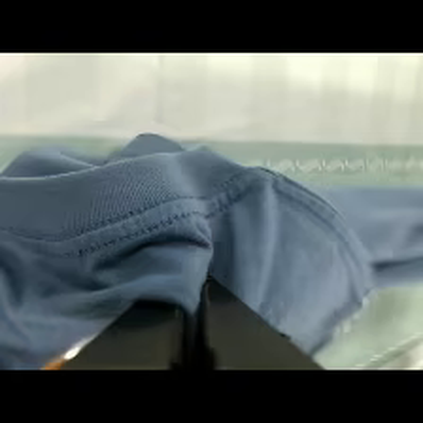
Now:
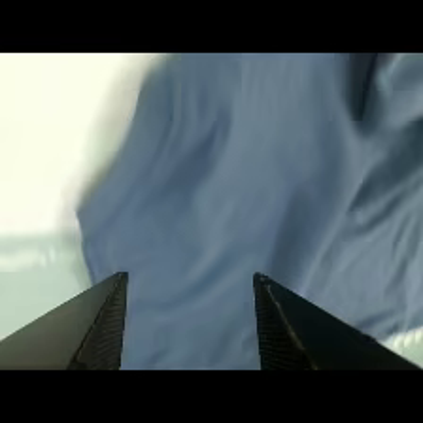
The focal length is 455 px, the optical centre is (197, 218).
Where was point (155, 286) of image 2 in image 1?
out of view
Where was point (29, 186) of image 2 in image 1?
out of view
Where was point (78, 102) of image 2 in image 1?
out of view
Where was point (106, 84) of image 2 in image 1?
out of view
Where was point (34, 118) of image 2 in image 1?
out of view
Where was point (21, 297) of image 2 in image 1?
out of view
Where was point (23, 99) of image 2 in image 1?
out of view
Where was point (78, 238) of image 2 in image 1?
out of view
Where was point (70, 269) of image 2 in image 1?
out of view
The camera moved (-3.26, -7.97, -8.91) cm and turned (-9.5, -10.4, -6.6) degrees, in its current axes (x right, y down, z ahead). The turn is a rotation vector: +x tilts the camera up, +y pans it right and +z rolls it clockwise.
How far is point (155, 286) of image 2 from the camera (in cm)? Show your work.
Match in image 1: out of view, so can't triangulate
Depth by eye ≈ 33.5 cm
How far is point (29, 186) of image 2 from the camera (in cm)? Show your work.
Match in image 1: out of view, so can't triangulate
Depth by eye ≈ 26.3 cm
